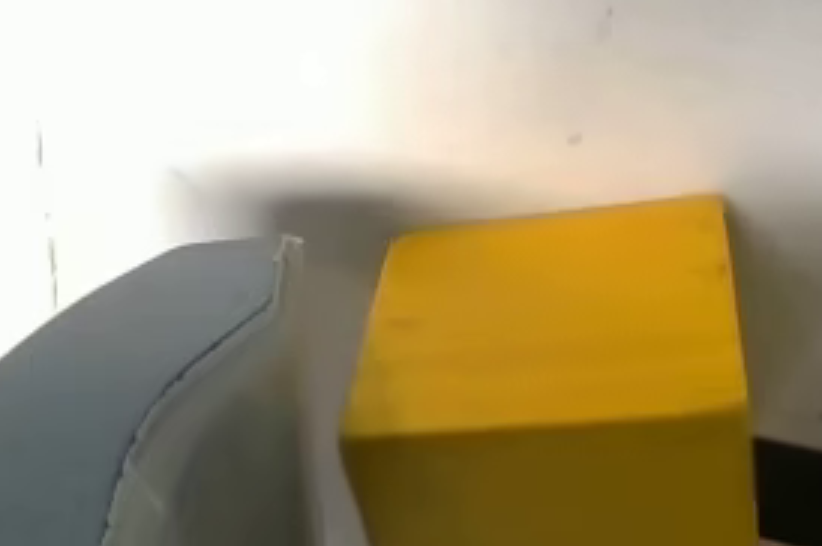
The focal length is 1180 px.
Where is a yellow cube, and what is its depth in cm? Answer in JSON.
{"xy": [547, 418], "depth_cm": 11.4}
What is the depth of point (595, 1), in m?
0.128
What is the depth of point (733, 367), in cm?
11.3
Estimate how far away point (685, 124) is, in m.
0.134
